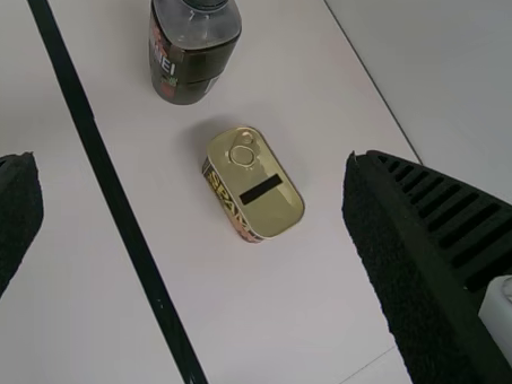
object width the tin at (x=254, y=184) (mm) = 63
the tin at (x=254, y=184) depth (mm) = 389
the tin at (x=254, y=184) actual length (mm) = 102
